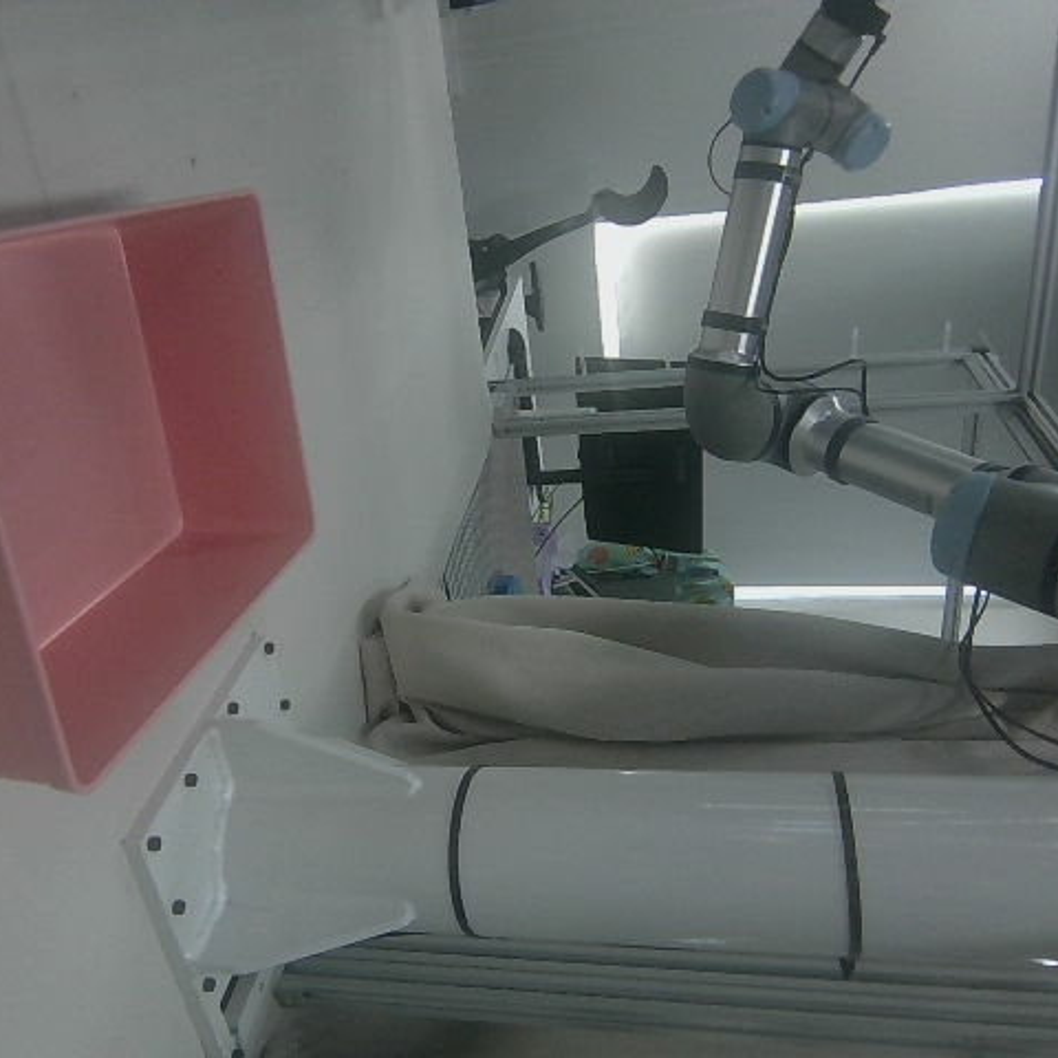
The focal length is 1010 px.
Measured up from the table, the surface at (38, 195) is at 0.000 meters.
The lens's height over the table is 0.369 meters.
